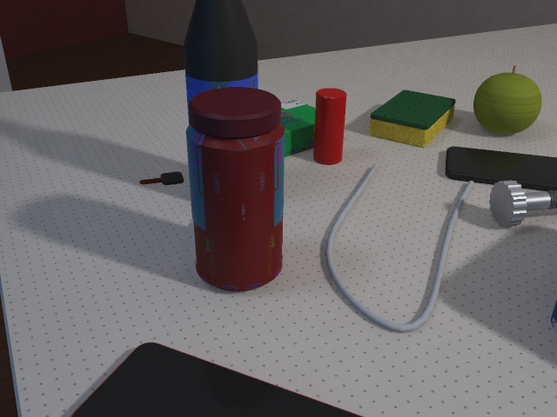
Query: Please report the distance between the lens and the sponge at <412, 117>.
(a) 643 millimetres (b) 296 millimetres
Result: a
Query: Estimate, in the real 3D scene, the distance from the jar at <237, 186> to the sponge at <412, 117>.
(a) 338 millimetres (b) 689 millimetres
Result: a
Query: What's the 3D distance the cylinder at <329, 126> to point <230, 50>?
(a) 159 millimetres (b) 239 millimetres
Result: a
